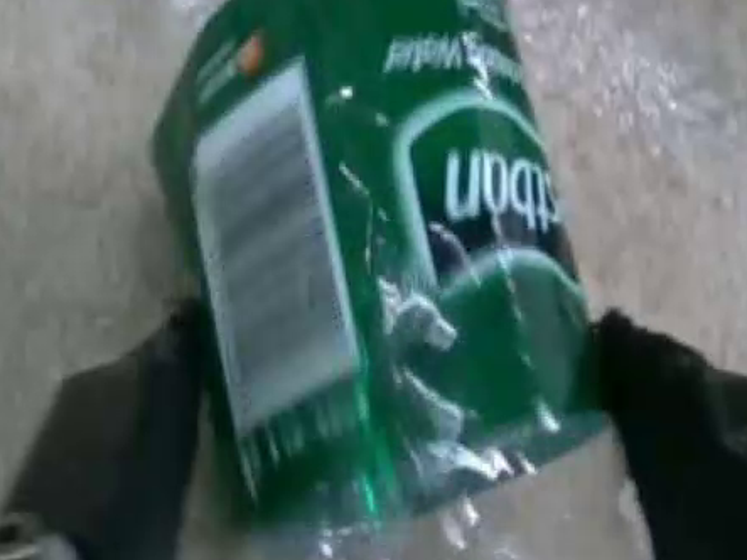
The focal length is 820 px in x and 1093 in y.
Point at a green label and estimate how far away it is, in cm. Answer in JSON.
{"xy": [351, 152], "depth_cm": 11.8}
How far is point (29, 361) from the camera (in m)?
0.138
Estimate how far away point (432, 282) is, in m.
0.116
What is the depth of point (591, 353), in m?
0.122
